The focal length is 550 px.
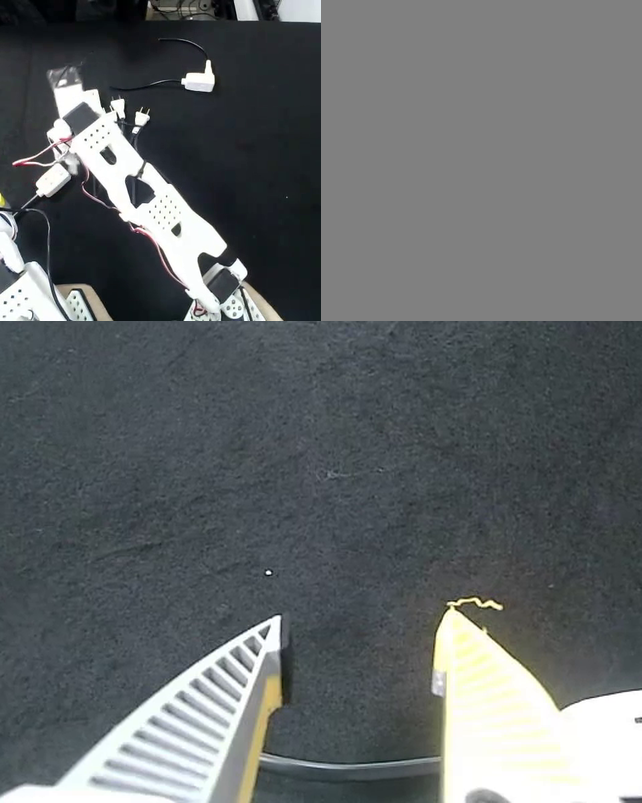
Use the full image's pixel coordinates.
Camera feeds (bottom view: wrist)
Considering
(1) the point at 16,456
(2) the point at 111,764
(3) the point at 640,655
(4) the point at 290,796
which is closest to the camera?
(2) the point at 111,764

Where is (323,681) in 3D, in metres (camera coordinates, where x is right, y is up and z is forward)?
(0.001, -0.041, 0.191)

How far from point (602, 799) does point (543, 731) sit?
0.02 m

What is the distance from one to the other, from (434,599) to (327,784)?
0.240ft

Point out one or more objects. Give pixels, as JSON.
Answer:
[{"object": "black cord", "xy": [350, 768]}]

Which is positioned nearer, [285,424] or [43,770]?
[43,770]

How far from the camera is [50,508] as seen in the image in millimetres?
214

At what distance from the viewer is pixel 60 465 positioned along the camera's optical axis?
0.22 metres

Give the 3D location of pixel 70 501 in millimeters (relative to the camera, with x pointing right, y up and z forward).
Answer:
(-98, 24, 216)

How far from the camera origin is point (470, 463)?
0.23 meters

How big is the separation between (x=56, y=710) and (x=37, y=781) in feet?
0.07

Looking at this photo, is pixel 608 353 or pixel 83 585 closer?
pixel 83 585

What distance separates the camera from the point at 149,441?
228 millimetres

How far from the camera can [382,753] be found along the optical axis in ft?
0.60

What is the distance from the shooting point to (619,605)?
0.21 meters

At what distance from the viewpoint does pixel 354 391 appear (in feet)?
0.79

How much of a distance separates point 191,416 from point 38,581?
0.09 meters

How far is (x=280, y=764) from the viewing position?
0.18 metres
